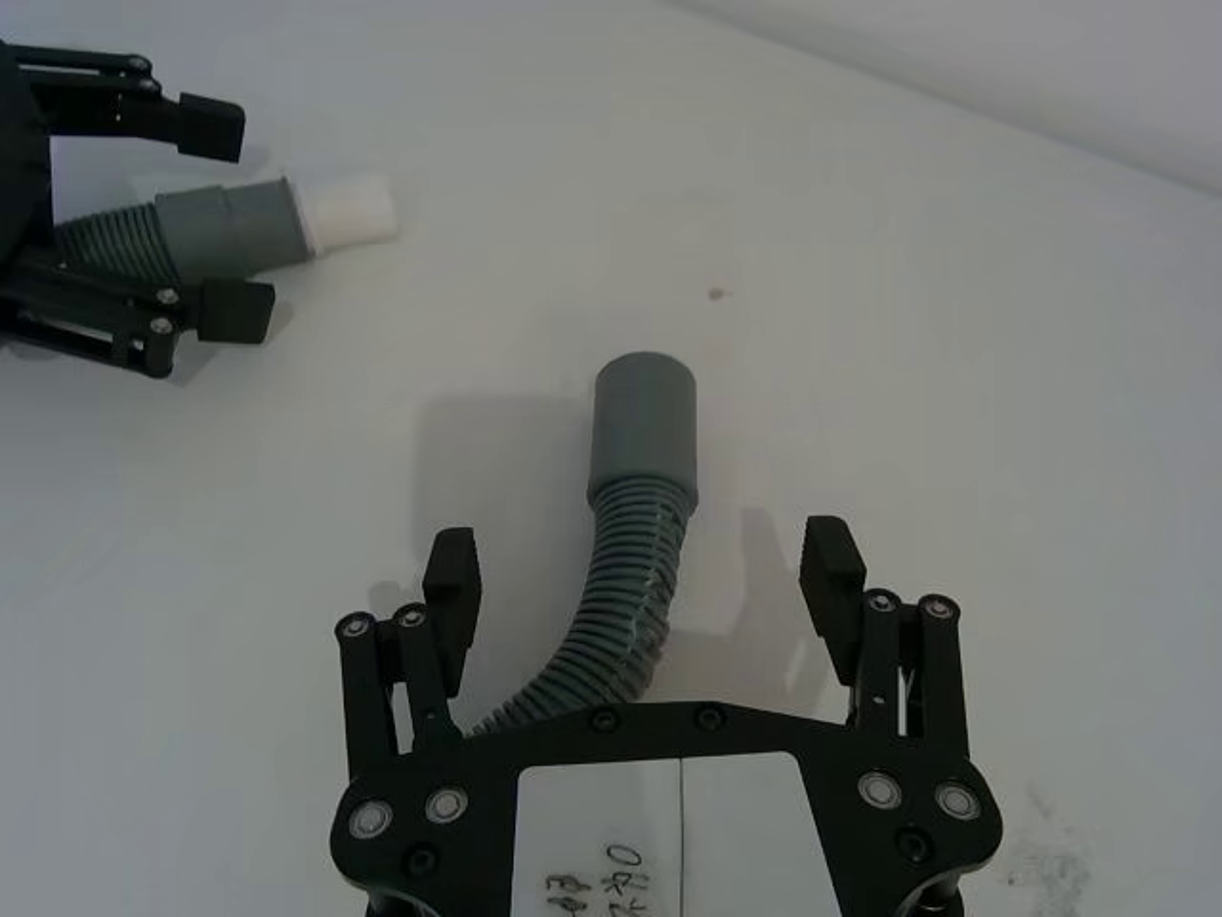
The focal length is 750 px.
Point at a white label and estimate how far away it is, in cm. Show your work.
Location: (673, 818)
Endpoints: (516, 834), (818, 834)
Size in pixels = 818 − 516 = 302 px
Physical size ≈ 4.0 cm
Depth = focal length × physical size ÷ size in pixels = 750 × 4.0 ÷ 302 = 9.9 cm
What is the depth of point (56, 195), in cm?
23.7
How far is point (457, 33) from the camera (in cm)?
29.9
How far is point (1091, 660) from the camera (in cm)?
19.0
